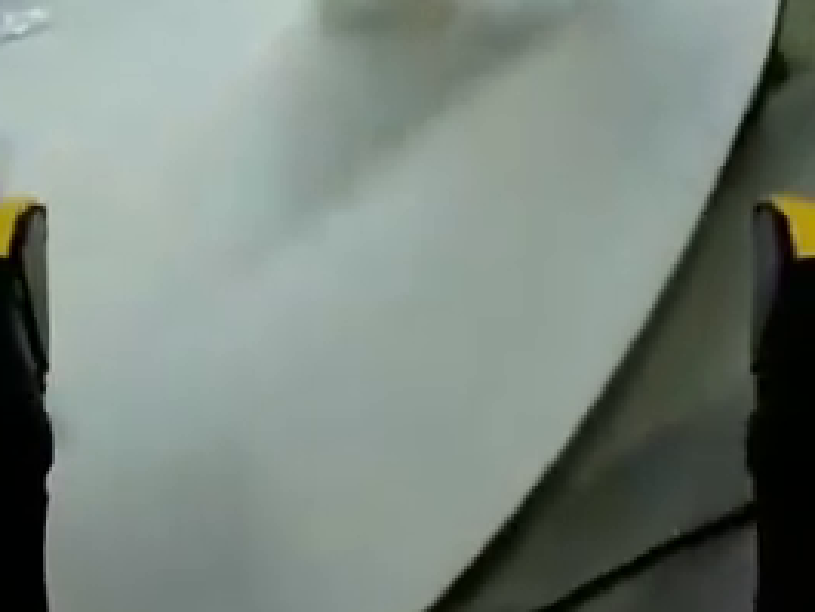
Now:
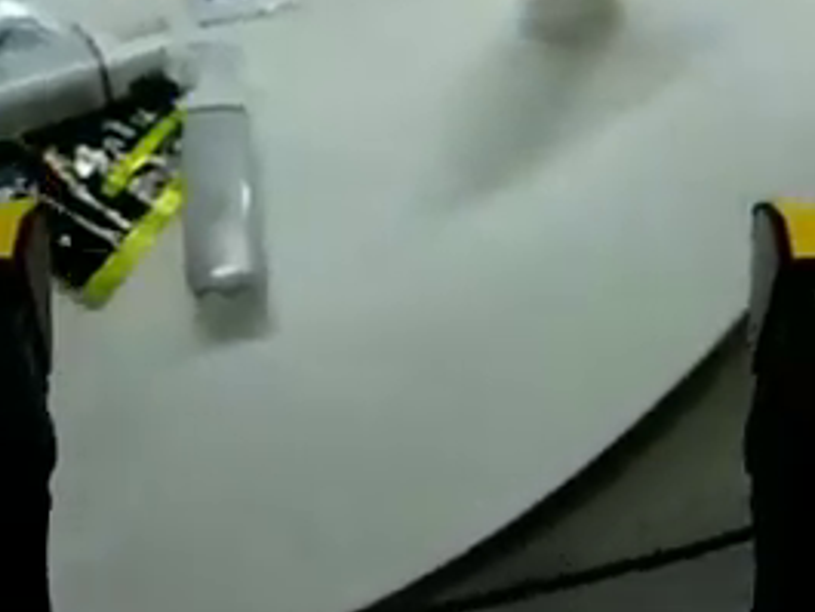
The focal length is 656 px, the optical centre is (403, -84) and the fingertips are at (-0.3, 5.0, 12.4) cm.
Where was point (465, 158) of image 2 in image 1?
[261, 196]
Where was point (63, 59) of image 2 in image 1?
out of view
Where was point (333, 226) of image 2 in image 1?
[112, 300]
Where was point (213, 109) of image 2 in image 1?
out of view
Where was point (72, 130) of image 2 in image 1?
out of view
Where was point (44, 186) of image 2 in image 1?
out of view
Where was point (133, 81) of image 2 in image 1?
out of view
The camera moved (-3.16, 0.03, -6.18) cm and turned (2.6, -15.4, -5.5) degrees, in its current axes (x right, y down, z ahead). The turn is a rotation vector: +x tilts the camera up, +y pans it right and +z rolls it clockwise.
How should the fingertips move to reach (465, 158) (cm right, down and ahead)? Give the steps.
Same point in image 1: (261, 196)
Lens distortion: too large to triangulate
Depth by eye ≈ 29.4 cm
Right of the camera ≈ 2.9 cm
Down from the camera ≈ 11.4 cm
Offset = (right, down, depth) - fingertips = (2.9, 11.4, 29.4) - (-0.3, 5.0, 12.4) = (3.2, 6.4, 17.0) cm
If I closed now, would that point be between the fingertips? no
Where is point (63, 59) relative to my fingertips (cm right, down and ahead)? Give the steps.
Same point in image 1: out of view, so can't triangulate
Depth by eye ≈ 25.9 cm
Right of the camera ≈ -15.2 cm
Down from the camera ≈ 6.4 cm
Offset = (right, down, depth) - fingertips = (-15.2, 6.4, 25.9) - (-0.3, 5.0, 12.4) = (-14.9, 1.4, 13.5) cm
If I closed now, would that point be between the fingertips? no
